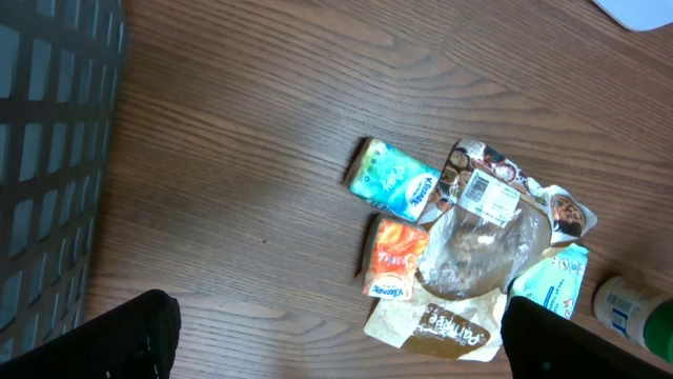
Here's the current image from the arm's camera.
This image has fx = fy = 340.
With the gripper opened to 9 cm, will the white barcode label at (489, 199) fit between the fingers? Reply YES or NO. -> YES
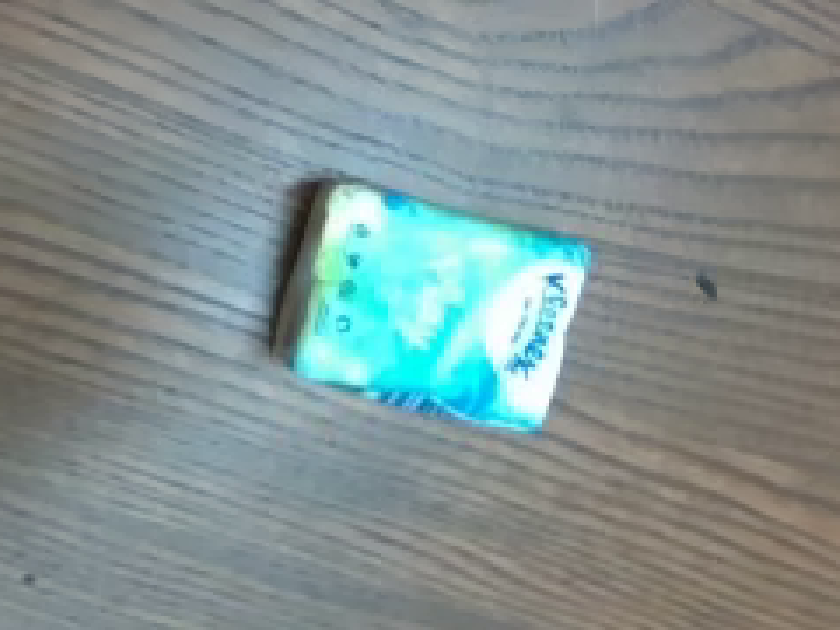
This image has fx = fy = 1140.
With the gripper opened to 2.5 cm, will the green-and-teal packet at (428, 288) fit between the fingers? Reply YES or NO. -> NO
